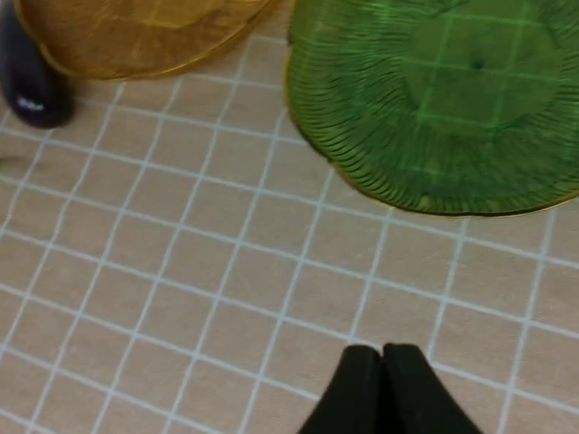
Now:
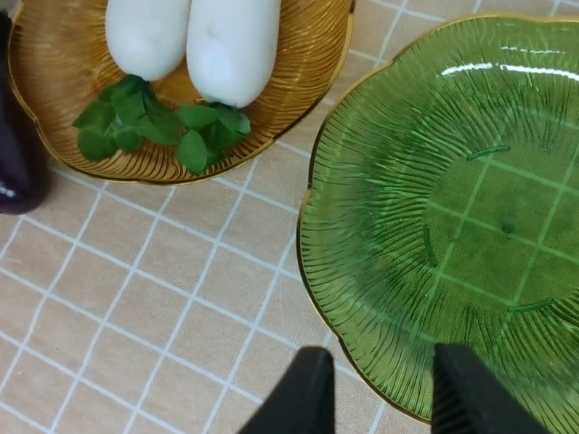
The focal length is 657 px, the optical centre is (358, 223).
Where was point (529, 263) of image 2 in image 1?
[502, 89]
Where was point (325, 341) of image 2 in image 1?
[325, 187]
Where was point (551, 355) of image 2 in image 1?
[531, 159]
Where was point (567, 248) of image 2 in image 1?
[533, 70]
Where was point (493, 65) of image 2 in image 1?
out of view
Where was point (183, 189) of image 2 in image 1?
[183, 91]
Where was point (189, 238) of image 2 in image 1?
[192, 130]
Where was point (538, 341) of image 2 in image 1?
[518, 150]
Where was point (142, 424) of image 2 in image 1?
[161, 293]
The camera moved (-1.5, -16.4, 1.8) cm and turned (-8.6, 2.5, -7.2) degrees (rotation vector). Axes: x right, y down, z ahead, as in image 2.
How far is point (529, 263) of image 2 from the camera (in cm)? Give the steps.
Match in image 1: (502, 89)
Lens distortion: small
With the camera's turn undone = (502, 89) rotated by (8.6, -2.5, 7.2) degrees = (500, 3)
Disparity in y = 3 − 263 = -260 px
Pixels from centre = 3 − 223 = -220 px
Depth = (focal length × move down − pixels from centre × move ahead) ÷ disparity = (657 × (-16.4) − (-220) × 1.8) ÷ (-260) = (-10774.8 − (-396)) ÷ (-260) = -10378.8 ÷ (-260) = 39.9 cm
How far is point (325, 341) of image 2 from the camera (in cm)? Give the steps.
Match in image 1: (325, 187)
Lens distortion: small
With the camera's turn undone = (325, 187) rotated by (8.6, -2.5, 7.2) degrees = (306, 81)
Disparity in y = 81 − 341 = -260 px
Pixels from centre = 81 − 223 = -142 px
Depth = (focal length × move down − pixels from centre × move ahead) ÷ disparity = (657 × (-16.4) − (-142) × 1.8) ÷ (-260) = (-10774.8 − (-255.6)) ÷ (-260) = -10519.2 ÷ (-260) = 40.5 cm
